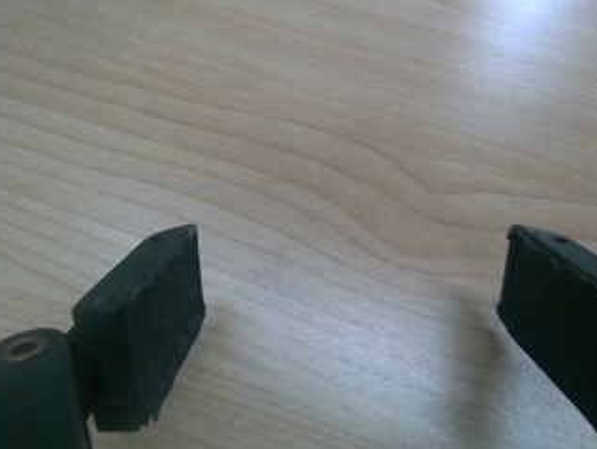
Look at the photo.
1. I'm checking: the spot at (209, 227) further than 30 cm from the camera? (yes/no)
no
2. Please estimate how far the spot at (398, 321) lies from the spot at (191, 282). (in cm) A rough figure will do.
about 6 cm
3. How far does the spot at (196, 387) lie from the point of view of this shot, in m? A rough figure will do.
about 0.10 m
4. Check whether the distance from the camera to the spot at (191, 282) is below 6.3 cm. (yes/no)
no
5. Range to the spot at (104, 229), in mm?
about 127 mm
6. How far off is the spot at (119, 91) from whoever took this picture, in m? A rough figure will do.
about 0.16 m
